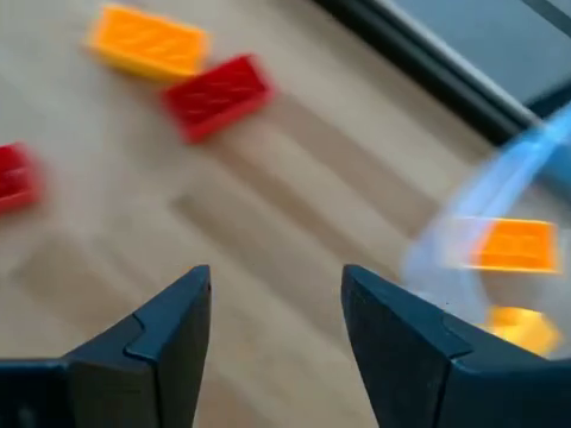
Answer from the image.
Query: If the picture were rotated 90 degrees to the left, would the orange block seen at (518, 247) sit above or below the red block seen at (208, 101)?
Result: above
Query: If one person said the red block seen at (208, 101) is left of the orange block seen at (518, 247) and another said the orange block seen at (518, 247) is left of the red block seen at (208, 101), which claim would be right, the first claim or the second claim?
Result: the first claim
